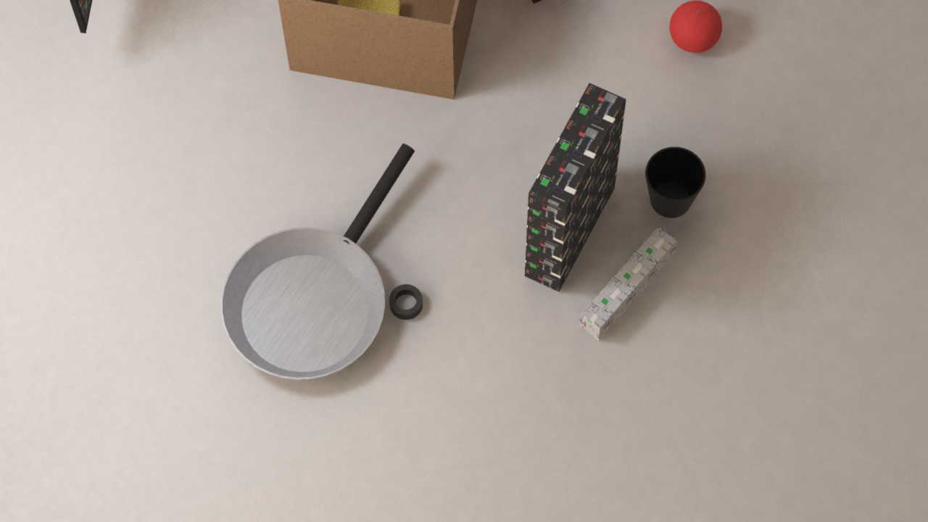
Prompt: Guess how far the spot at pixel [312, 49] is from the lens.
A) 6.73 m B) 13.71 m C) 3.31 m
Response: C) 3.31 m

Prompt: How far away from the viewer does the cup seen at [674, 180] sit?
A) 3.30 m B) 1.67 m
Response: A) 3.30 m

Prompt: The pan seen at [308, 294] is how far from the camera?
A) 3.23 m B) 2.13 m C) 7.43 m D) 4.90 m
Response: A) 3.23 m

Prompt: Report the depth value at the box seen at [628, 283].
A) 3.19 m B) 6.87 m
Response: A) 3.19 m

